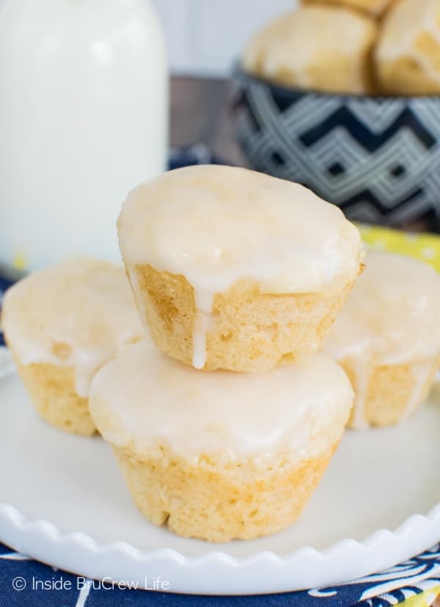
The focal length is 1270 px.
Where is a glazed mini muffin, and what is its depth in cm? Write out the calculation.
Position in the image: (220, 439)
Edge pixels: (97, 426), (334, 448)
Size in pixels = sqrt((334 - 97)**2 + (448 - 426)**2) = 238 px
True size ~ 6.2 cm
Depth = focal length * true size / size in pixels = 1270 * 6.2 / 238 = 33.1 cm
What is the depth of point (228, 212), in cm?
31.3
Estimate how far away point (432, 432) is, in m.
0.384
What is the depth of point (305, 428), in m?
0.328
